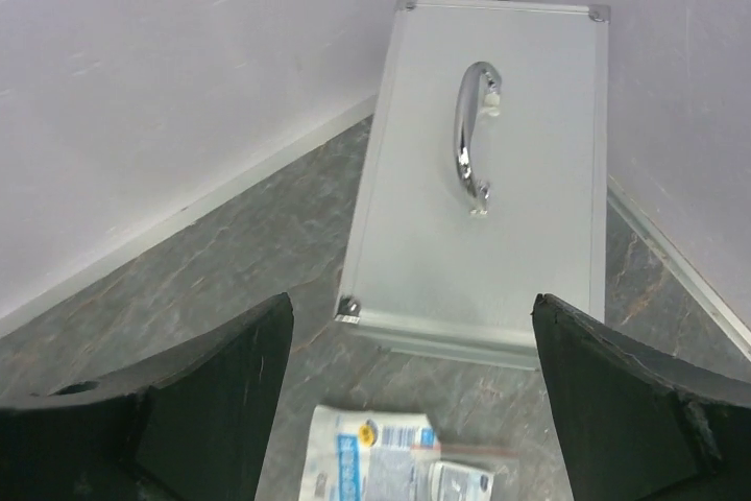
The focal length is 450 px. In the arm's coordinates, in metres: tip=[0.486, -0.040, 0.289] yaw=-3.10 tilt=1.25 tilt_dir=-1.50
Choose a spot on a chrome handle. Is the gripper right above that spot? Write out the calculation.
Chrome handle: at (481, 75)
Going straight down, the gripper lands at: (443, 376)
Gap right in the image ≈ 0.034 m
Gap up in the image ≈ 0.168 m
Image right, in the arm's axes = (cos(yaw), sin(yaw)) = (cos(-3.10), sin(-3.10)) = (-0.999, -0.042)
Image up, in the arm's axes = (-sin(yaw), cos(yaw)) = (0.042, -0.999)
Move = gap right × image right + gap up × image up = 0.034 × (-0.999, -0.042) + 0.168 × (0.042, -0.999) = (-0.027, -0.169) m
Goal = tip + move = (0.486, -0.040) + (-0.027, -0.169) = (0.459, -0.209) m
Distance to move = √((-0.027)² + (-0.169)²) = 0.171 m
Lined up (within 0.02 m)? 0.171 ≥ 0.02, so no
